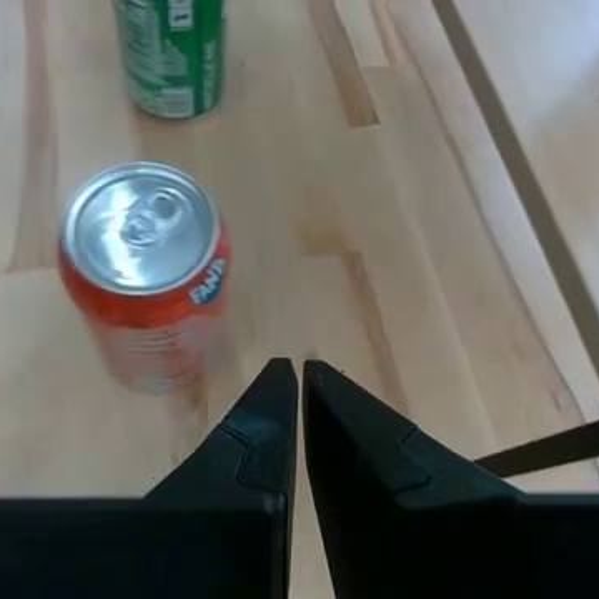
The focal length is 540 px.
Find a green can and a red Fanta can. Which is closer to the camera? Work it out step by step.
Green can: pixel (172, 49), depth ~ 29.9 cm
Red Fanta can: pixel (145, 265), depth ~ 18.8 cm
Depths: 18.8 < 29.9
Answer: red Fanta can
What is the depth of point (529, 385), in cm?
31.4
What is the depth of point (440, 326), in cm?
32.3
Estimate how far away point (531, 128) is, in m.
0.199
